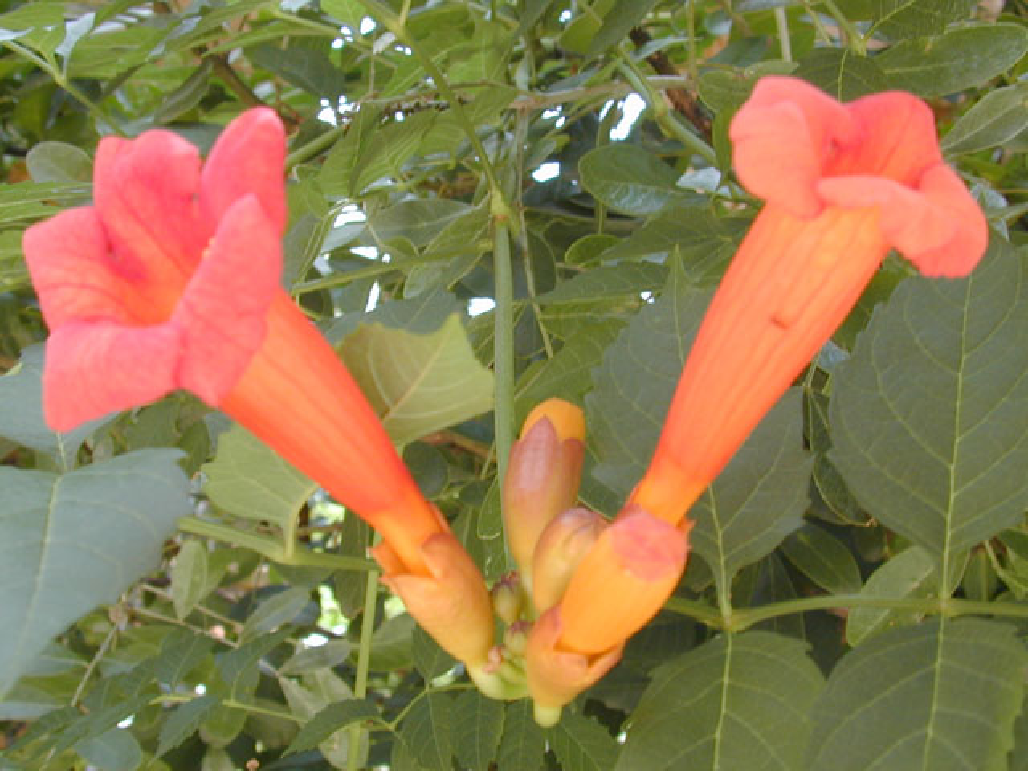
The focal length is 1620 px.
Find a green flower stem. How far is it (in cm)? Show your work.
Position in the image: (503, 344)
Endpoints: (497, 216), (500, 482)
Size in the image = √((500 - 497)² + (482 - 216)²) = 266 px
Physical size ≈ 4.4 cm
Depth = focal length × physical size / size in the image = 1620 × 4.4 / 266 = 26.8 cm
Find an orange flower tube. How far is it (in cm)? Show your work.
Position in the image: (807, 261)
Endpoints: (649, 511), (906, 93)
Size in the image = √((906 - 649)² + (511 - 93)²) = 491 px
Physical size ≈ 6.2 cm
Depth = focal length × physical size / size in the image = 1620 × 6.2 / 491 = 20.5 cm
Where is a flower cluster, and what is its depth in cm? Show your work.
Position in the image: (297, 399)
Endpoints: (48, 375), (980, 254)
Size in the image = √((980 - 48)² + (375 - 254)²) = 940 px
Physical size ≈ 12.0 cm
Depth = focal length × physical size / size in the image = 1620 × 12.0 / 940 = 20.7 cm
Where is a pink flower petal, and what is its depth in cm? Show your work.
Position in the image: (228, 302)
Endpoints: (201, 397), (256, 198)
Size in the image = √((256 - 201)² + (397 - 198)²) = 206 px
Physical size ≈ 2.4 cm
Depth = focal length × physical size / size in the image = 1620 × 2.4 / 206 = 18.9 cm
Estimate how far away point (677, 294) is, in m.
0.25
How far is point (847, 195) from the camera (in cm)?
19.1
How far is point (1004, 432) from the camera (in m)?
0.24
